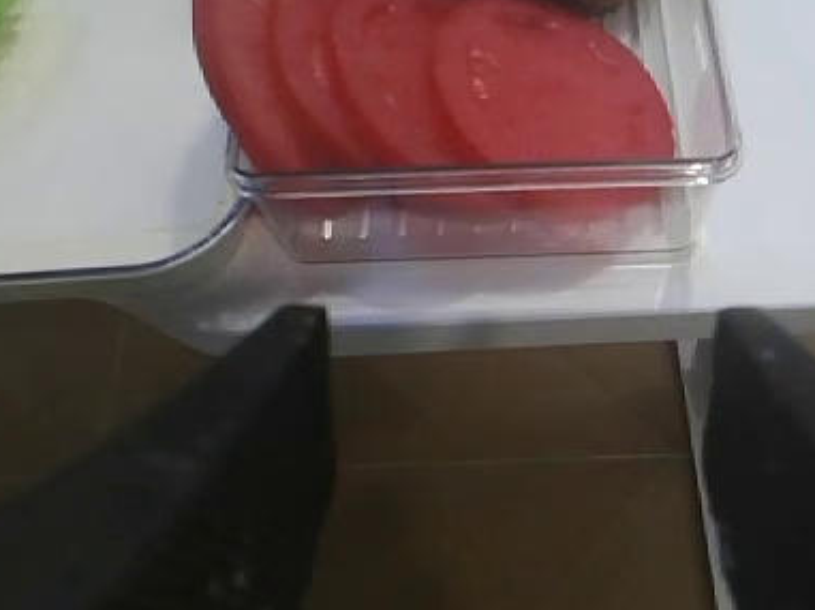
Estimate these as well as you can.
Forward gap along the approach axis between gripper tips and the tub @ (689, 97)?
21.4 centimeters.

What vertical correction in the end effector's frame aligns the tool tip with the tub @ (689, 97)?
Down by 3.4 centimeters.

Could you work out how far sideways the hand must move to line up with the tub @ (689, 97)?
Right by 5.5 centimeters.

